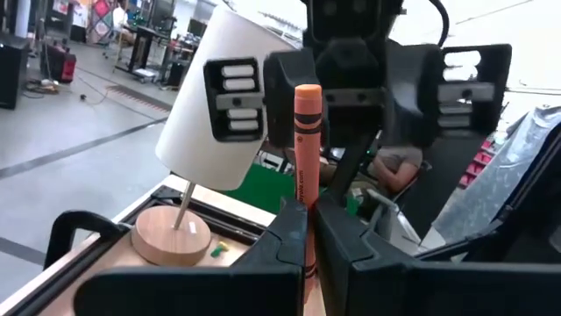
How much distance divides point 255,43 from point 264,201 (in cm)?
130.1

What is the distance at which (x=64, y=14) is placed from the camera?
4.539 meters

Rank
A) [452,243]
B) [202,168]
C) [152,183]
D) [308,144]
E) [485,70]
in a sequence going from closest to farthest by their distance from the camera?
[308,144] → [485,70] → [202,168] → [452,243] → [152,183]

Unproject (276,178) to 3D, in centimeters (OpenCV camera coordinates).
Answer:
(-3.2, 10.3, 160.5)

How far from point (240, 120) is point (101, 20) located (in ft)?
21.015

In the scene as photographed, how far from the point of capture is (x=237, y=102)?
195 mm

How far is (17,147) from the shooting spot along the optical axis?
7.003 ft

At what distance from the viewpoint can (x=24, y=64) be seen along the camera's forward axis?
2.635m

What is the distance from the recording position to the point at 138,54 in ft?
16.877

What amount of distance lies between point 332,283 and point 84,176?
8.323 feet

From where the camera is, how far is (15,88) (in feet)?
8.441

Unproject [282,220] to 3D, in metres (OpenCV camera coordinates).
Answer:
(0.000, 0.017, 0.082)

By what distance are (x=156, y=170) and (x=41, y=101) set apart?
5.367ft

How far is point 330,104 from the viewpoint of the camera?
18.7cm

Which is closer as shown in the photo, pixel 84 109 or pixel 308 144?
pixel 308 144

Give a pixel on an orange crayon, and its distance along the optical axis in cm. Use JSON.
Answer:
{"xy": [306, 167], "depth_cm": 9.5}

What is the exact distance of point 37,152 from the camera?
2.162m

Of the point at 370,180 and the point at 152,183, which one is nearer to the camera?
the point at 370,180
